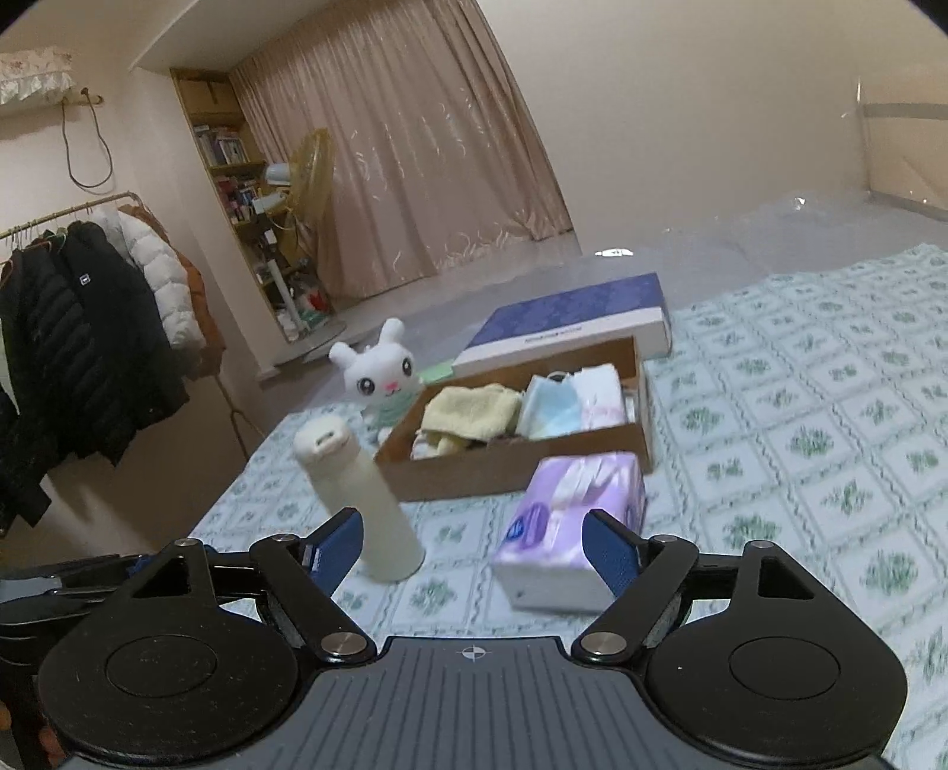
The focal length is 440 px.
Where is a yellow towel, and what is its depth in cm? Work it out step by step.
Location: (485, 413)
Endpoints: (430, 401), (517, 418)
Size in the image = √((517 - 430)² + (418 - 401)²) = 89 px
Real size ≈ 11.2 cm
Distance = focal length · real size / size in the image = 440 · 11.2 / 89 = 55.4 cm
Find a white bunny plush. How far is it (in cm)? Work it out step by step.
Location: (380, 378)
Endpoints: (349, 396), (414, 365)
Size in the image = √((414 - 349)² + (396 - 365)²) = 72 px
Real size ≈ 11.5 cm
Distance = focal length · real size / size in the image = 440 · 11.5 / 72 = 70.3 cm
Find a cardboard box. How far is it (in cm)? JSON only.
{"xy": [495, 469], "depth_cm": 48.4}
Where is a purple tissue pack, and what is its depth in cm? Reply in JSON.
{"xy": [541, 568], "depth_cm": 31.1}
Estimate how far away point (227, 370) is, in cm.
174.7
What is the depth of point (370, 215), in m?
2.185
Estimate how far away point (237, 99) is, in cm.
185.3
